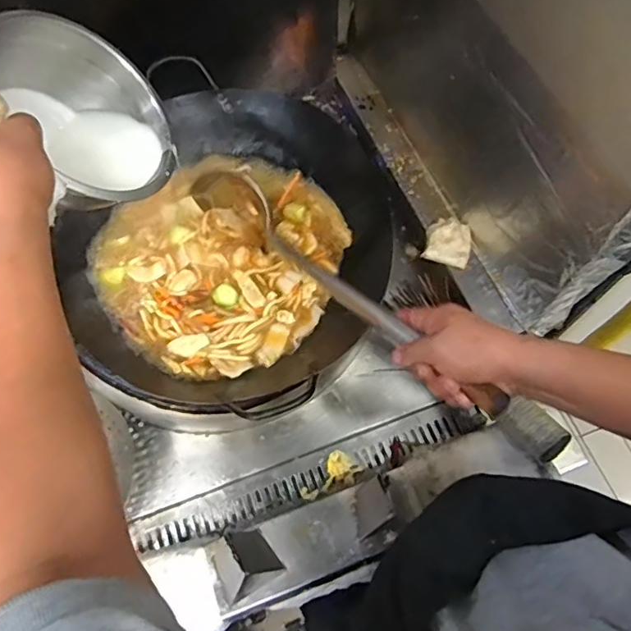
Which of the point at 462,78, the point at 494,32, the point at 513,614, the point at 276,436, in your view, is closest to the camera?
the point at 513,614

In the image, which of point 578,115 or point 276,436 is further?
point 276,436

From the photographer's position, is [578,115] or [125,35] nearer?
[578,115]

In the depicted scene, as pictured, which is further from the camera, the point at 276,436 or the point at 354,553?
the point at 276,436

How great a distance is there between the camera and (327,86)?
0.96m

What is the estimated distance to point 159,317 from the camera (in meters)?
0.67

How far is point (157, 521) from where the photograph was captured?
68.2 centimetres

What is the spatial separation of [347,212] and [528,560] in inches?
20.11

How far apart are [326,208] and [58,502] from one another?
1.850 ft

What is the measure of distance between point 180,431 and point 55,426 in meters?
0.46

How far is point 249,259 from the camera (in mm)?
714

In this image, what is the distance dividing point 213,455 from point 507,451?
0.38m

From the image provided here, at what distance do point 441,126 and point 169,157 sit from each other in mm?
413

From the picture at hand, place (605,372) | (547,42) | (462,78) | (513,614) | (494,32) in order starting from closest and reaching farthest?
(513,614), (605,372), (547,42), (494,32), (462,78)

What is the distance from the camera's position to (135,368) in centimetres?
62.1

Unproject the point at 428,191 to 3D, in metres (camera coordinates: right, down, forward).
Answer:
(0.175, -0.191, 0.819)

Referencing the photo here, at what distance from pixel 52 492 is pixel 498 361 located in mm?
337

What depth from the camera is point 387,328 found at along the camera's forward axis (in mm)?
536

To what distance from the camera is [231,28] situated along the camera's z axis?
2.474 feet

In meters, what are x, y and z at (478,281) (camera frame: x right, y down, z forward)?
(0.236, -0.050, 0.767)

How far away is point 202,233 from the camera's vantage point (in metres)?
0.72

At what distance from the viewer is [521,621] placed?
0.929 ft

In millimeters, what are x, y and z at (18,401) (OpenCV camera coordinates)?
(-151, 44, 268)
